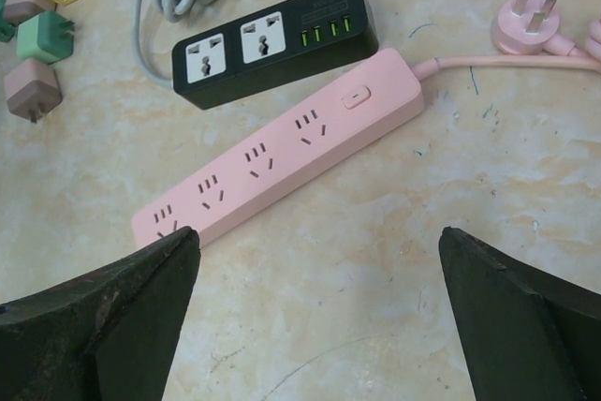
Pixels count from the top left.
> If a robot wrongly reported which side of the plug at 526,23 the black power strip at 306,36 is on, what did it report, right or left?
Right.
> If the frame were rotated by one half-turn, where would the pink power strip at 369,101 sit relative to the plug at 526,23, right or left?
Right.
